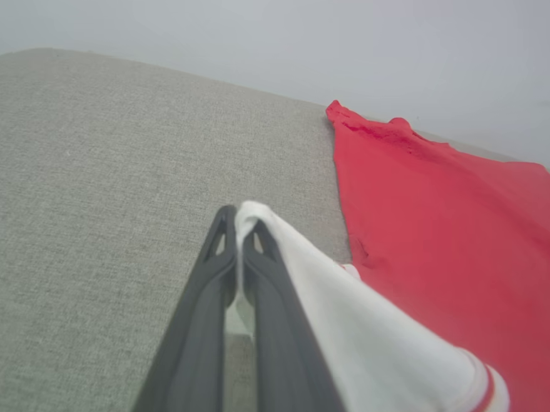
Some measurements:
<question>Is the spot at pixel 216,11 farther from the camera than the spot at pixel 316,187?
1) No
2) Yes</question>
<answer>2)</answer>
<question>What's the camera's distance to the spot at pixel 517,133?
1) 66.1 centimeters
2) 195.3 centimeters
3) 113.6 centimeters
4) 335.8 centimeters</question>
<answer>1)</answer>
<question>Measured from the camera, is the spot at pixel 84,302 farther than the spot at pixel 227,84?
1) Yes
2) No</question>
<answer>2)</answer>
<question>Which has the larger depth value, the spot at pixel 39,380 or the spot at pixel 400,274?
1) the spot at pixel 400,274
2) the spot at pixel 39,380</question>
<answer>1)</answer>
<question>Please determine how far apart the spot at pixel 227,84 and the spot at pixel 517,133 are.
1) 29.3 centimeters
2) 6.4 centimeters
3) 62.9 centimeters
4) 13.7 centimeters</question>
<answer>3)</answer>
